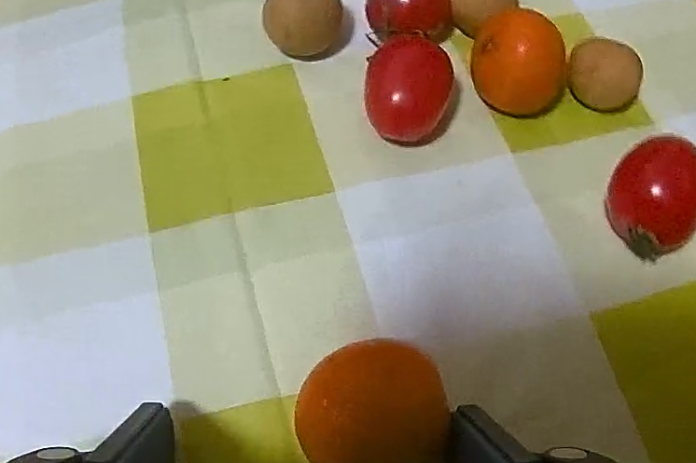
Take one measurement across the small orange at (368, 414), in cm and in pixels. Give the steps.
Physical size ≈ 3.4 cm
Endpoints: (297, 440), (444, 387)
Apparent size = √((444 - 297)² + (440 - 387)²) = 156 px
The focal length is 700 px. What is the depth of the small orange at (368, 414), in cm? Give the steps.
Distance = focal length × physical size / apparent size = 700 × 3.4 / 156 = 15.3 cm
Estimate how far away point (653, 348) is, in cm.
17.6
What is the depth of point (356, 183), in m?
0.208
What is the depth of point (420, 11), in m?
0.223
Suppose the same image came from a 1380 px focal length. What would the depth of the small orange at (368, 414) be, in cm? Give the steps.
Distance = focal length × physical size / apparent size = 1380 × 3.4 / 156 = 30.1 cm
